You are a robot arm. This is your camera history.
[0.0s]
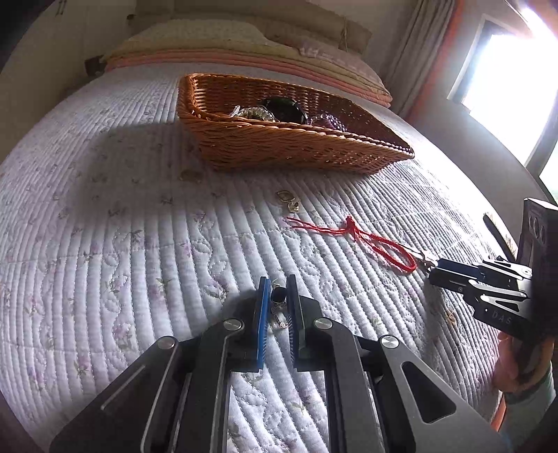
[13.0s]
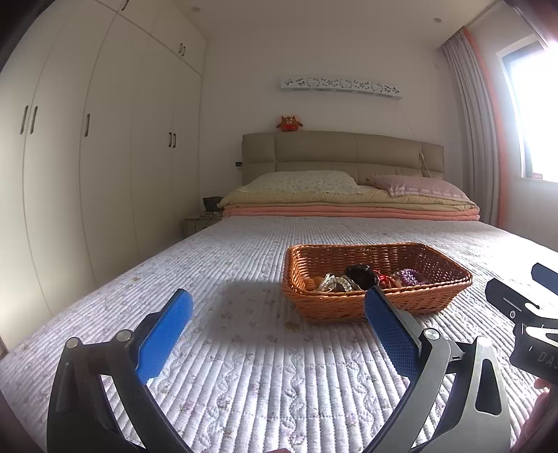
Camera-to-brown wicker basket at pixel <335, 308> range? Depth: 9.3 inches.
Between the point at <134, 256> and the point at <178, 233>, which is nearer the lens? It's the point at <134, 256>.
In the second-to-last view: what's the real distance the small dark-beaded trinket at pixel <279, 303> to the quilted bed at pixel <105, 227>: Close to 5.3 inches.
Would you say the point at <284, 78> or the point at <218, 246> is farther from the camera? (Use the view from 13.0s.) The point at <284, 78> is further.
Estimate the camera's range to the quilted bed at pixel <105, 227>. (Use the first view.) Depth: 4.7 inches.
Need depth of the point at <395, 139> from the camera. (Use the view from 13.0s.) The camera is 62.8 inches from the point at <395, 139>.
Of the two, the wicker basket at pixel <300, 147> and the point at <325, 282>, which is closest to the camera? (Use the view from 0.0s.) That's the point at <325, 282>.
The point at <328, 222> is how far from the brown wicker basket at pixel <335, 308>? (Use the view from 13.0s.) They're about 30.6 inches apart.
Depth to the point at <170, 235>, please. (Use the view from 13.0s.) About 61.8 inches from the camera.
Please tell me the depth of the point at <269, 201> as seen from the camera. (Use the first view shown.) The depth is 7.1 inches.
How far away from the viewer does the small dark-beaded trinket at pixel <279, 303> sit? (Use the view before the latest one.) It's roughly 4.9 inches from the lens.
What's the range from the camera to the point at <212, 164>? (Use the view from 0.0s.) Depth: 7.3 inches.
